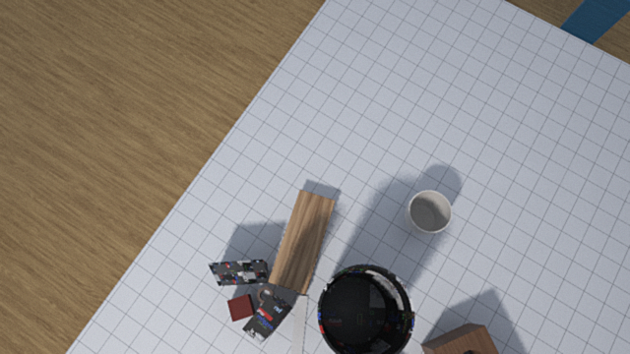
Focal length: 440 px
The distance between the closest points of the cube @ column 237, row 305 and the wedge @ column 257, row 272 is 1.6 centimeters.
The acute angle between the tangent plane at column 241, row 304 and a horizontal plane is 0 deg.
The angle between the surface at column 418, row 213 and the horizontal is 0 deg.
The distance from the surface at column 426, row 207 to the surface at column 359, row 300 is 19.7 centimeters.
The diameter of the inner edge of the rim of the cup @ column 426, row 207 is 6.5 centimeters.
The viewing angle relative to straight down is 16 deg.
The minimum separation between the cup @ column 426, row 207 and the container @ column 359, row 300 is 9.9 centimeters.
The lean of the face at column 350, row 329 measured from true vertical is 90 deg.
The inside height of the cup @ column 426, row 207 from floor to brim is 6.6 centimeters.
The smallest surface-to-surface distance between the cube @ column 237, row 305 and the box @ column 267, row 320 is 1.1 centimeters.
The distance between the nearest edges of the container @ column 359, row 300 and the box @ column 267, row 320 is 3.8 centimeters.
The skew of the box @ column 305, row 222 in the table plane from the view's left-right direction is 72 deg.
